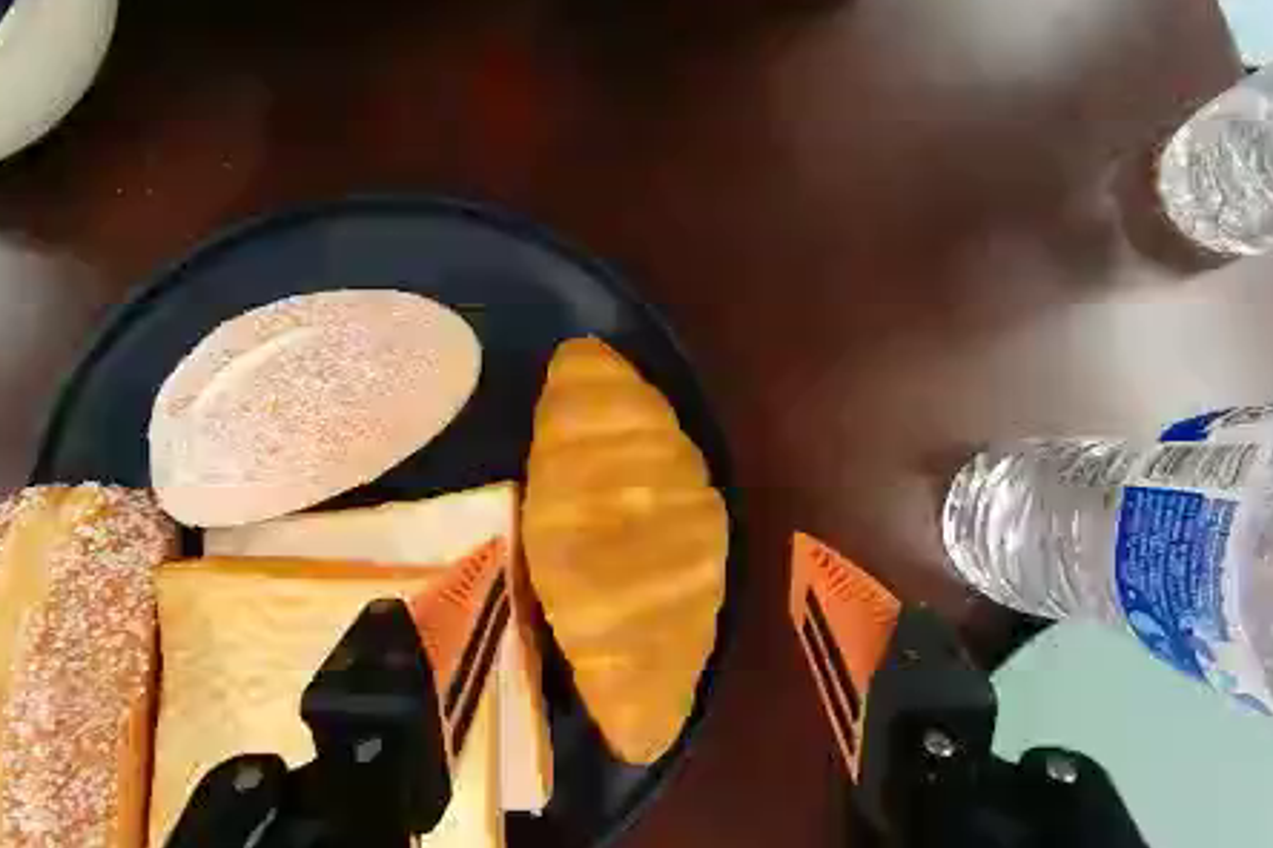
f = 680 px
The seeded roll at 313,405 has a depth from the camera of 20.5 cm.
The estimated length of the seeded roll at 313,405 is 10.5 cm.
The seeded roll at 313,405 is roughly 6.2 cm across.
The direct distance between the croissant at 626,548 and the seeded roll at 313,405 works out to 10.4 cm.
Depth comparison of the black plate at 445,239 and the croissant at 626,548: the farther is the black plate.
